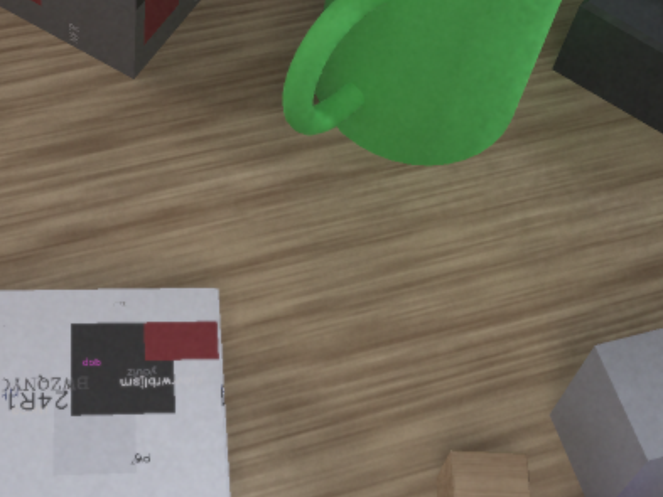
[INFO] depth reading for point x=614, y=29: 506 mm.
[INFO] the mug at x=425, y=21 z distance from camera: 445 mm.
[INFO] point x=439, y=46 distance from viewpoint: 453 mm.
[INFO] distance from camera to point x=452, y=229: 498 mm.
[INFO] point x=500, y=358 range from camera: 474 mm.
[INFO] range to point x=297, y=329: 469 mm.
